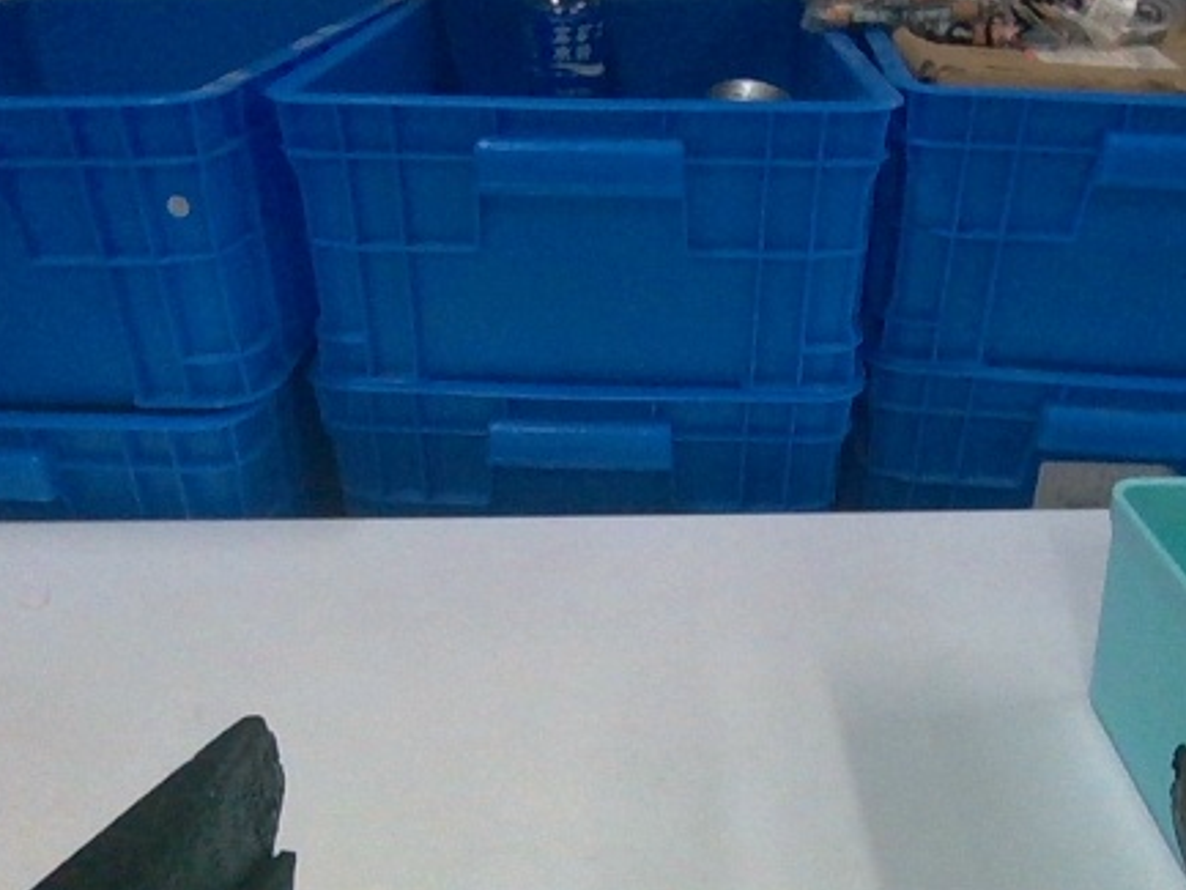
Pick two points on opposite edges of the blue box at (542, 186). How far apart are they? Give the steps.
True size ~ 28.9 cm
Edges: (301, 184), (871, 189)
Apparent size = sqrt((871 - 301)**2 + (189 - 184)**2) = 570 px
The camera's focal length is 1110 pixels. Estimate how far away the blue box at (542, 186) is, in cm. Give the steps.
Distance from the camera = focal length * true size / apparent size = 1110 * 28.9 / 570 = 56.3 cm
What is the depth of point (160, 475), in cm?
58.5
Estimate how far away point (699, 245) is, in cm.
57.1
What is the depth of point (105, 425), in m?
0.571
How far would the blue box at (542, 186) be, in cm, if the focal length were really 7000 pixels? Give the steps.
Distance from the camera = focal length * true size / apparent size = 7000 * 28.9 / 570 = 354.9 cm
